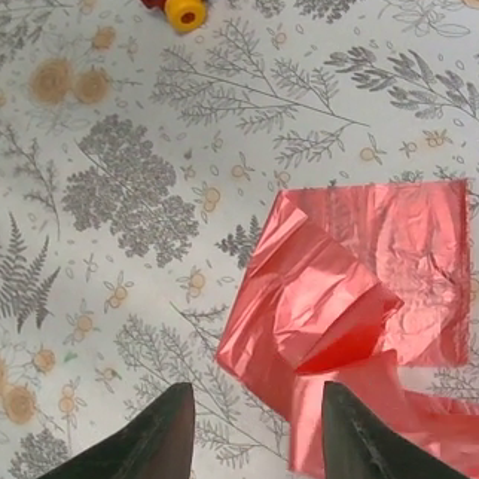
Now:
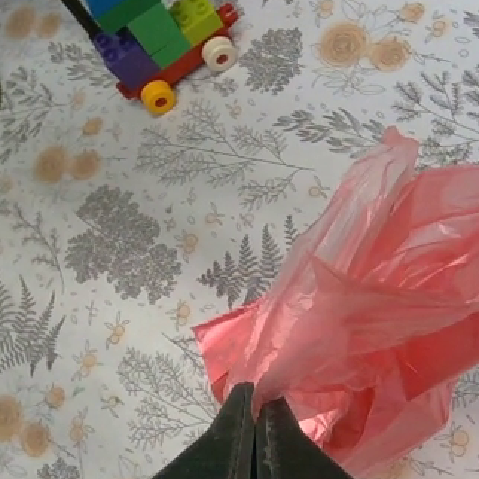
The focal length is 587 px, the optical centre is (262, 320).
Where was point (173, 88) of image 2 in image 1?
[204, 0]
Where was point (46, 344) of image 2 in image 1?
[37, 297]
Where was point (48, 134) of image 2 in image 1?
[49, 42]
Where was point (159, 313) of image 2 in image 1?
[169, 278]
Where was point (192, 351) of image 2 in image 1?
[204, 329]
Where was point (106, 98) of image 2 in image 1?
[121, 4]
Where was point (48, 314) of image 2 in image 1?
[40, 263]
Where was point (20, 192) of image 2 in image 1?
[13, 111]
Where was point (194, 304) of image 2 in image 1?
[210, 273]
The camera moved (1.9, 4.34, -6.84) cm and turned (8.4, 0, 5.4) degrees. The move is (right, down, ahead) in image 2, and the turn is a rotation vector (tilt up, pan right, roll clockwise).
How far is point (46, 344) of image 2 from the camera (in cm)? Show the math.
Match in image 1: (37, 297)
Lens distortion: small
With the camera's turn undone = (37, 297) rotated by (-8.4, 0, -5.4) degrees = (38, 405)
Parallax in y = 405 - 344 = 61 px
Pixels from centre = 405 - 320 = 85 px
Depth = (focal length × move down - pixels from centre × move ahead) / parallax = (587 × 4.34 - 85 × (-6.84)) / 61 = (2547.58 - (-581.4)) / 61 = 3128.98 / 61 = 51.3 cm
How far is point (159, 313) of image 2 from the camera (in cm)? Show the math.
Match in image 1: (169, 278)
Lens distortion: small
With the camera's turn undone = (169, 278) rotated by (-8.4, 0, -5.4) degrees = (169, 373)
Parallax in y = 373 - 313 = 60 px
Pixels from centre = 373 - 320 = 53 px
Depth = (focal length × move down - pixels from centre × move ahead) / parallax = (587 × 4.34 - 53 × (-6.84)) / 60 = (2547.58 - (-362.52)) / 60 = 2910.1 / 60 = 48.5 cm
